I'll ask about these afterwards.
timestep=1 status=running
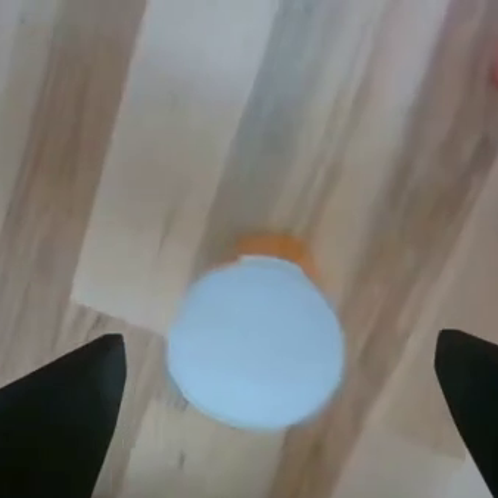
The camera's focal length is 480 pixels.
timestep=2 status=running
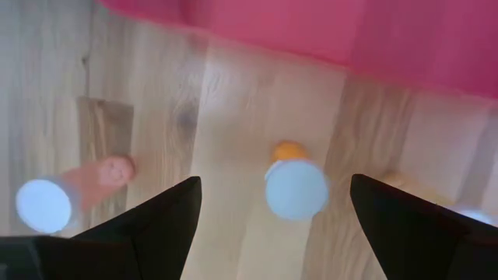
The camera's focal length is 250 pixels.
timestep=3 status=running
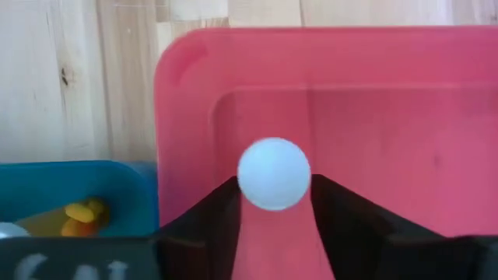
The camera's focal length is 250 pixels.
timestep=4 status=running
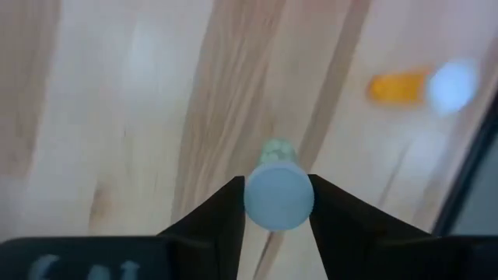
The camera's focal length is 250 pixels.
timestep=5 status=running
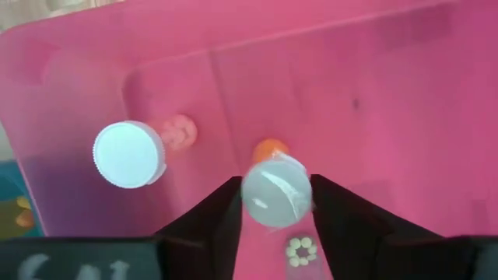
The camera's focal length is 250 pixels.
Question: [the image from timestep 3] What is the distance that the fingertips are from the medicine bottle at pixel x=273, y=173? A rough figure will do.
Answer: 22 millimetres in a straight line.

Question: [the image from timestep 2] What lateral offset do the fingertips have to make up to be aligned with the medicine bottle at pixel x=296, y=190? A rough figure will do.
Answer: Looks like 9 millimetres right.

